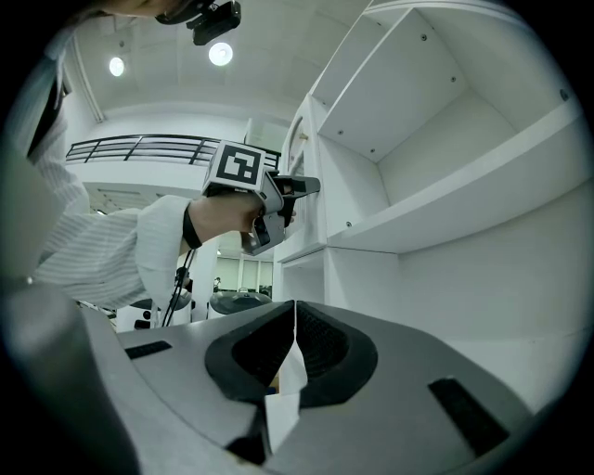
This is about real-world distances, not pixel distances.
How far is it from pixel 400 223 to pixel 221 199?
23.1 centimetres

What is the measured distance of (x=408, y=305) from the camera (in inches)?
10.53

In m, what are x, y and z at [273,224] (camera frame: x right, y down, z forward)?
(-0.036, -0.016, 0.206)

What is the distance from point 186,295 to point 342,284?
3.752 ft

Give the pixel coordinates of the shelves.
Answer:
(445, 195)

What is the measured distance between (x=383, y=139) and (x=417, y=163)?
120mm

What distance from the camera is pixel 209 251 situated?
1.536 meters

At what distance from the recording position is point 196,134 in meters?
2.296

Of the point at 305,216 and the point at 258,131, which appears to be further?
the point at 258,131

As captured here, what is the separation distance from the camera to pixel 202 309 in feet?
3.880

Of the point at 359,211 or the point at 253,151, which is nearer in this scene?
the point at 253,151

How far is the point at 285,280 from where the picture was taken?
1.482ft

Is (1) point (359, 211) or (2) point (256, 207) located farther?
(1) point (359, 211)

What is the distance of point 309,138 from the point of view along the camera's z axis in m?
0.344

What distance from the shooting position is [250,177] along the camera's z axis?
164mm

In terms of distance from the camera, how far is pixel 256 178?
6.57 inches

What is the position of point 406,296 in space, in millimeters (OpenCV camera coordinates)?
(267, 152, 279)

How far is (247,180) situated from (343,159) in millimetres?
291
